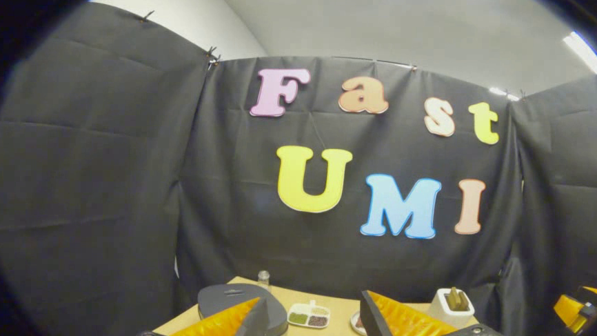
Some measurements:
1. I need to know: is the rice cooker near (274, 318) nearer the camera than the small bottle near (264, 278) is? Answer yes or no.
yes
2. Straight-line distance, the small bottle near (264, 278) to the divided dish near (308, 315)?
0.266m
3. Any idea how far the white chopstick holder near (450, 308) is from point (196, 161)?
1.430m
